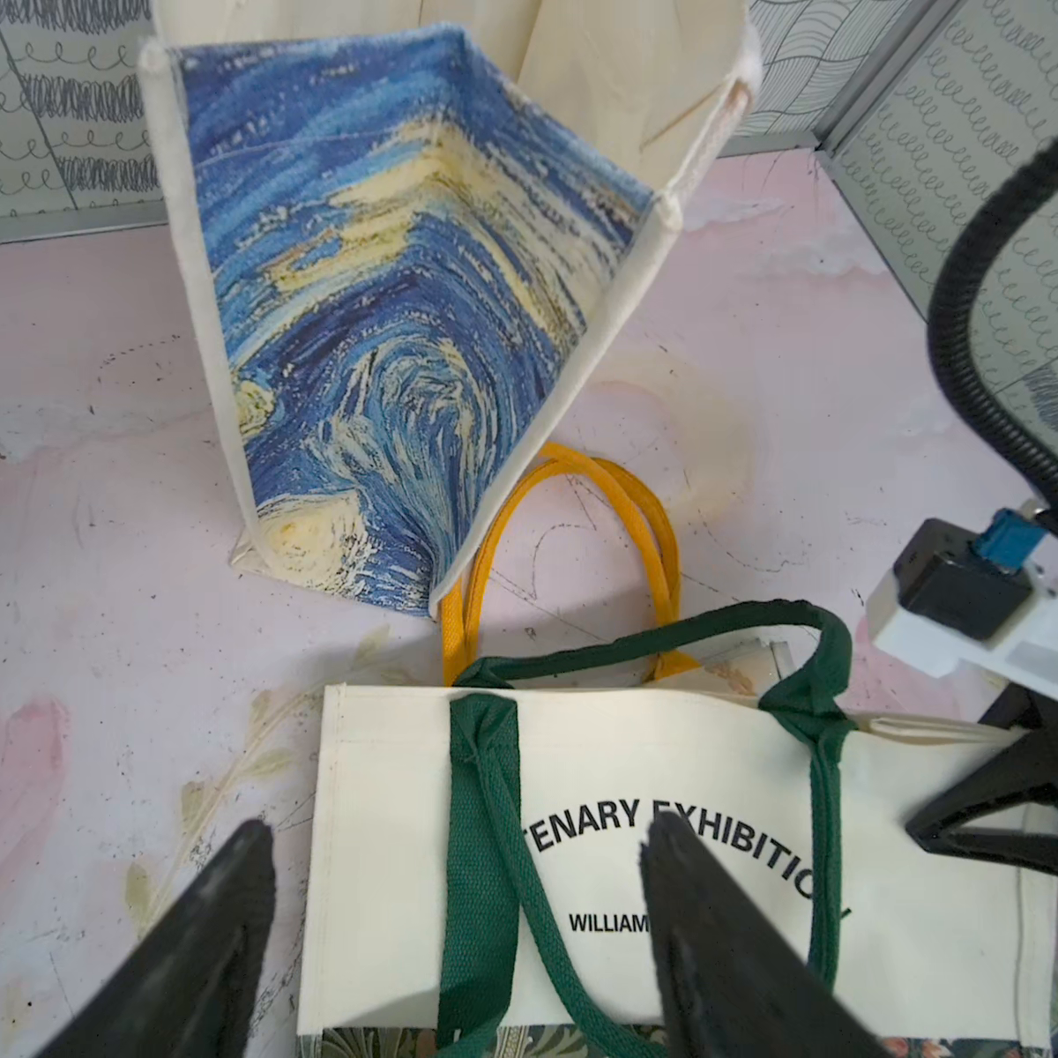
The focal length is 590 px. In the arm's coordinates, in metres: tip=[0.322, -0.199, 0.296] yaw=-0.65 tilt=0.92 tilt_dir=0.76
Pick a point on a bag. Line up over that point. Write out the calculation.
Bag: pixel (487, 799)
Where the gripper would land: (368, 820)
Gap right in the image ≈ 0.058 m
Gap up in the image ≈ 0.010 m
Image right, in the arm's axes = (cos(yaw), sin(yaw)) = (cos(-0.65), sin(-0.65)) = (0.796, -0.605)
Image up, in the arm's axes = (-sin(yaw), cos(yaw)) = (0.605, 0.796)
Move = gap right × image right + gap up × image up = 0.058 × (0.796, -0.605) + 0.010 × (0.605, 0.796) = (0.052, -0.027) m
Goal = tip + move = (0.322, -0.199) + (0.052, -0.027) = (0.374, -0.226) m
Distance to move = √(0.052² + (-0.027)²) = 0.059 m
Lined up before moving (within 0.02 m)? 0.059 ≥ 0.02, so no
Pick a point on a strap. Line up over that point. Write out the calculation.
Strap: pixel (645, 519)
Where the gripper would land: (368, 820)
Gap right in the image ≈ 0.198 m
Gap up in the image ≈ 0.189 m
Image right, in the arm's axes = (cos(yaw), sin(yaw)) = (cos(-0.65), sin(-0.65)) = (0.796, -0.605)
Image up, in the arm's axes = (-sin(yaw), cos(yaw)) = (0.605, 0.796)
Move = gap right × image right + gap up × image up = 0.198 × (0.796, -0.605) + 0.189 × (0.605, 0.796) = (0.272, 0.031) m
Goal = tip + move = (0.322, -0.199) + (0.272, 0.031) = (0.594, -0.168) m
Distance to move = √(0.272² + 0.031²) = 0.274 m
Lined up before moving (within 0.02 m)? 0.274 ≥ 0.02, so no
